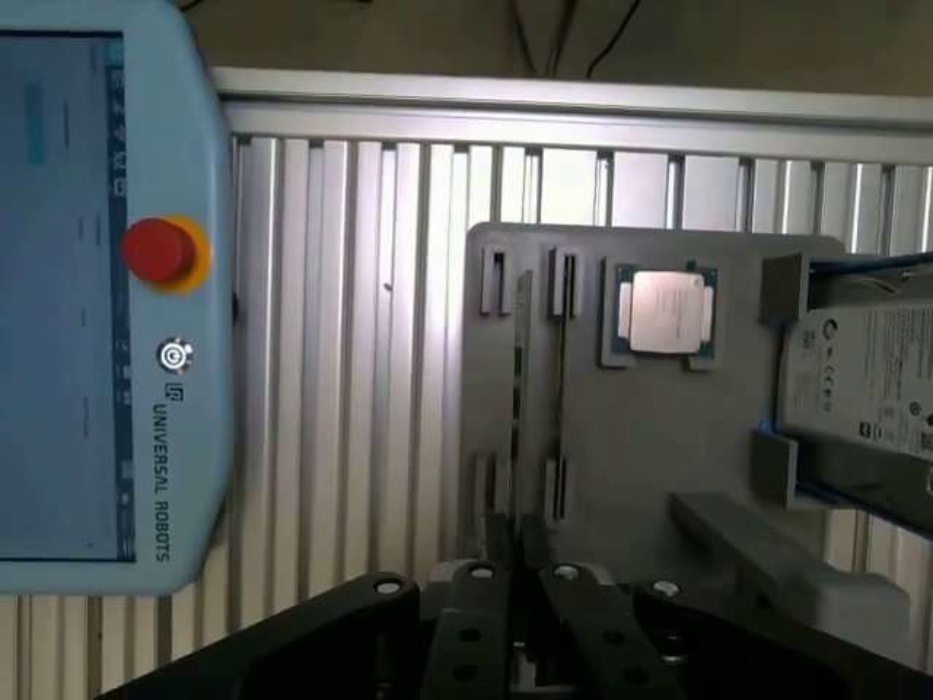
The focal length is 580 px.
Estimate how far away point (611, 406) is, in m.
0.312
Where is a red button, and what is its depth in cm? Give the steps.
Position in the image: (161, 254)
Edge pixels: (158, 219), (158, 282)
Size in pixels = 282 − 219 = 63 px
Physical size ≈ 2.8 cm
Distance = focal length × physical size / size in pixels = 580 × 2.8 / 63 = 25.8 cm
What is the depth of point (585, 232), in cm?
30.9
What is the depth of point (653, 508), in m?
0.315
